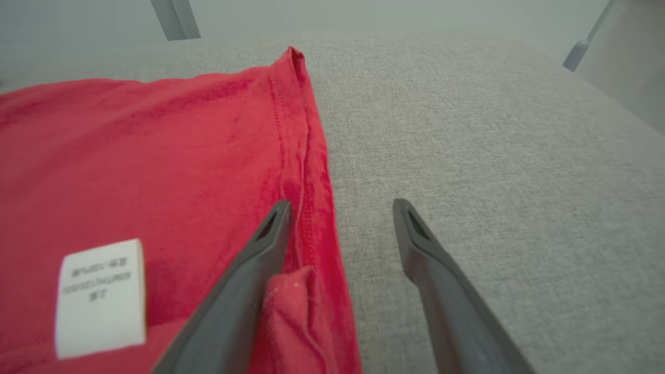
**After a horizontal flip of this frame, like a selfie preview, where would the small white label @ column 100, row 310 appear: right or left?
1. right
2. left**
1

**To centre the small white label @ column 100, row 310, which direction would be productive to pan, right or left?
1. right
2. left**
2

